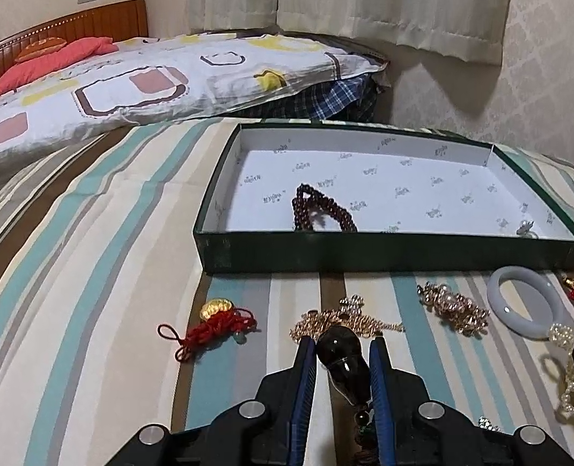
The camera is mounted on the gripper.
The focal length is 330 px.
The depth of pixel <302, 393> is 84 mm.
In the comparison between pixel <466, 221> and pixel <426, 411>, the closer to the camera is pixel <426, 411>.
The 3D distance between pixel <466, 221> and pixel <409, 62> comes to 886 mm.
